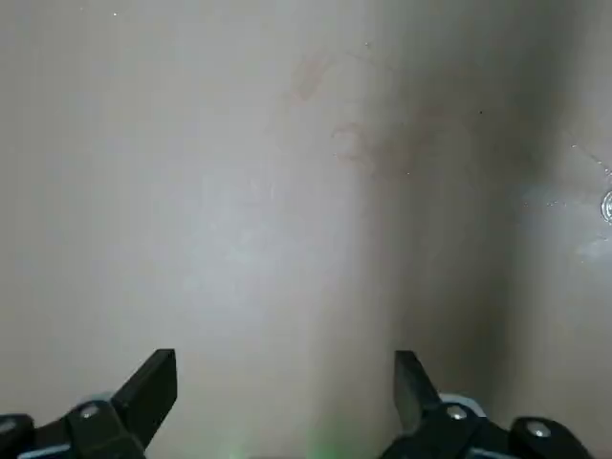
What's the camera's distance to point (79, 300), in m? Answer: approx. 0.620 metres
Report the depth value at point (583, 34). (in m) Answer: approx. 0.511 metres
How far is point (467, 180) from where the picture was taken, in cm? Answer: approx. 56.0 centimetres
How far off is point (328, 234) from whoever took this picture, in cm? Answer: approx. 58.4 centimetres
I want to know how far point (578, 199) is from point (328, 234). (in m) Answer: approx. 0.385 metres
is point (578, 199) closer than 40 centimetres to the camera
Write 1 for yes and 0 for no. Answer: 0
